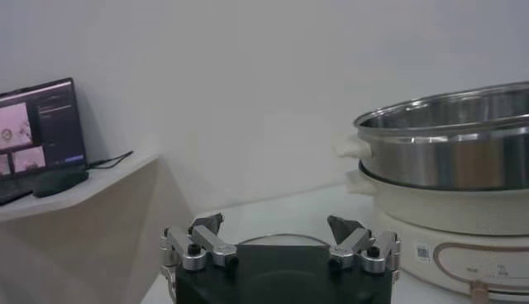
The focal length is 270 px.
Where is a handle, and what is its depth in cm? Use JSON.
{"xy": [353, 148], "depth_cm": 39.7}
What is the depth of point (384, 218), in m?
0.410
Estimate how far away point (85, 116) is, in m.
0.788
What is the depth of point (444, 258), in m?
0.336
